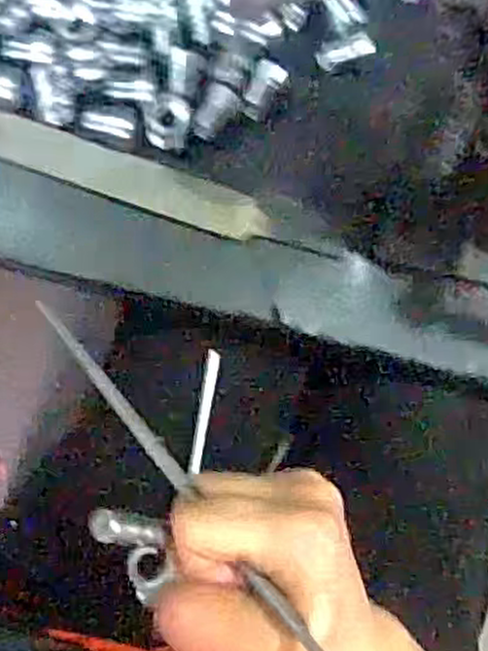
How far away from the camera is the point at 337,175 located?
0.412m

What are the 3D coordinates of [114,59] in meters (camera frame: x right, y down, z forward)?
(-0.065, -0.130, 0.380)

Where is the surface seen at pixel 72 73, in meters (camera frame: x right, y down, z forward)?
(-0.085, -0.123, 0.375)

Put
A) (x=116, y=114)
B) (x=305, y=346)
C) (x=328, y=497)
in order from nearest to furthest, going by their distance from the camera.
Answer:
1. (x=328, y=497)
2. (x=116, y=114)
3. (x=305, y=346)

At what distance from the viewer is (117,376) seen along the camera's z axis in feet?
1.402

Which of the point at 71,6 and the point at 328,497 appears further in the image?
the point at 71,6

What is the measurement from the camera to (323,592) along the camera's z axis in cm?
23.9

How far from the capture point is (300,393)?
0.426 meters

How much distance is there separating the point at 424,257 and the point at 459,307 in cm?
3.4

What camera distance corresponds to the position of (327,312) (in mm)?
417

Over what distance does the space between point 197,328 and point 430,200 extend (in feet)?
0.469

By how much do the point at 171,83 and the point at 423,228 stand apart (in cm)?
15.2

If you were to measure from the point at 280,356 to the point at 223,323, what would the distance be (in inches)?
1.50

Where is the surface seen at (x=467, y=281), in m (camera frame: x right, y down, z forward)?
(0.120, -0.022, 0.418)

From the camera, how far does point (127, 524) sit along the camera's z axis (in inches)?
9.27

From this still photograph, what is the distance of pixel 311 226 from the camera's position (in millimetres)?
408

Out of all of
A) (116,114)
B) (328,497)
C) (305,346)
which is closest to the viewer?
(328,497)

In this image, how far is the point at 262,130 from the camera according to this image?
398 millimetres

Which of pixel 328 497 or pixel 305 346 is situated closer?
pixel 328 497

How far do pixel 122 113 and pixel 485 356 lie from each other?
23.2 cm

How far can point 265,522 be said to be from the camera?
0.786ft

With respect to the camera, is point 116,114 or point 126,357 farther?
point 126,357
